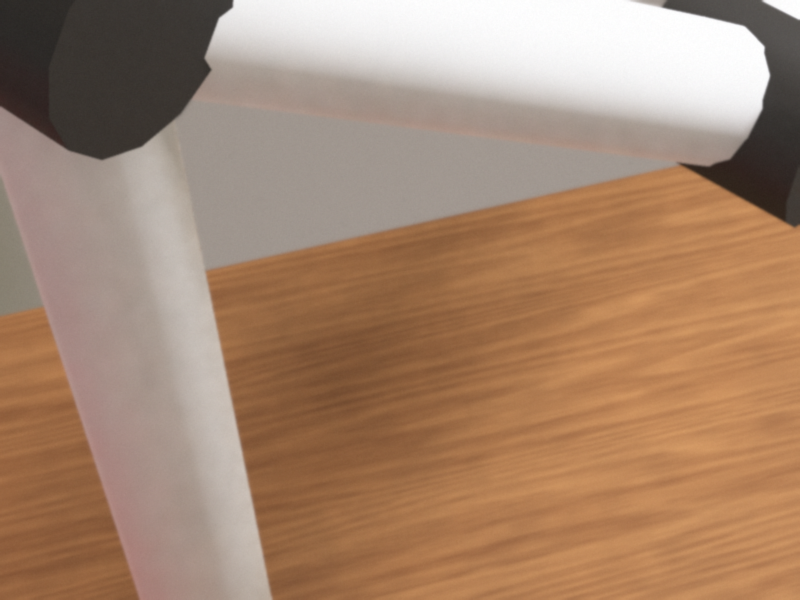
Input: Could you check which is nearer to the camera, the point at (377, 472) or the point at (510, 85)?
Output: point at (510, 85)
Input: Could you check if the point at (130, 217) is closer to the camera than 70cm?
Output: yes
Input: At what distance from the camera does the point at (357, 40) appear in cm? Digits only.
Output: 48.1
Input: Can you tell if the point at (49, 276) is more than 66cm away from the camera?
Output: no
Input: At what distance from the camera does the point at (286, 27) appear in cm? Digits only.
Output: 46.5
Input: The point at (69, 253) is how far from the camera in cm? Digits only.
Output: 49.4
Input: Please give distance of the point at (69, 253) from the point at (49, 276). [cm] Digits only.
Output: 1.9
